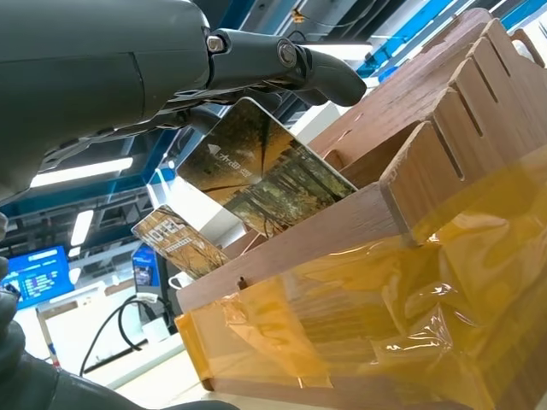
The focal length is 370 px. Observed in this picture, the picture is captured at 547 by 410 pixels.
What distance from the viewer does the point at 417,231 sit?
9.4 cm

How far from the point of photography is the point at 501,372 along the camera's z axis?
0.09m

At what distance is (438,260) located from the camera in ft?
0.31

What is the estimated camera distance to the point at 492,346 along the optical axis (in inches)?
3.63

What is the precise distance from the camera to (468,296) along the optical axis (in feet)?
0.30

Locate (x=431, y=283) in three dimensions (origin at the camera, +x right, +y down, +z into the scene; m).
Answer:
(0.041, 0.020, 0.096)

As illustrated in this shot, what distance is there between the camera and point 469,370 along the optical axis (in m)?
0.09

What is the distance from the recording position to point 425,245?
0.09 m

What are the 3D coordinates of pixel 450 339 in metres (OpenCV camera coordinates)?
(0.045, 0.034, 0.093)

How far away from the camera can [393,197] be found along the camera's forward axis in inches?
3.72

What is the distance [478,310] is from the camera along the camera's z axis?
0.09 m
